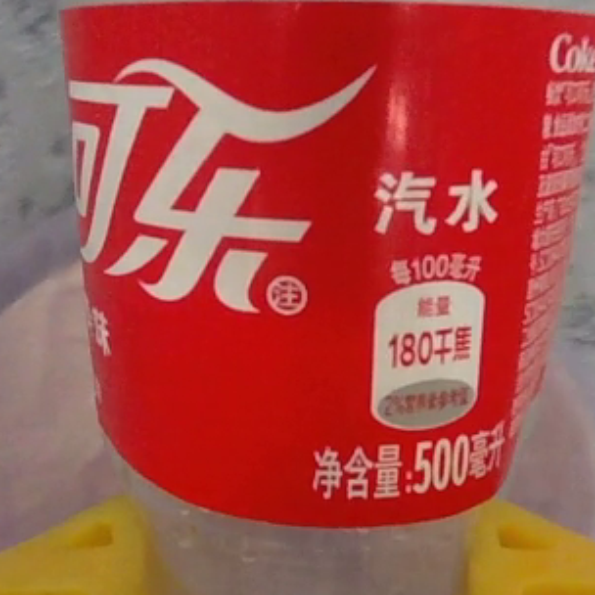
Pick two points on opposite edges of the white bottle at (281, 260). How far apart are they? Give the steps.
Real span ≈ 4.7 cm
Endpoints: (85, 260), (566, 260)
Span in the image = 566 - 85 = 481 px
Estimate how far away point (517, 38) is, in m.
0.06
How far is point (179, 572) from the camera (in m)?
0.07
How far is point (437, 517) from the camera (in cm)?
7.2
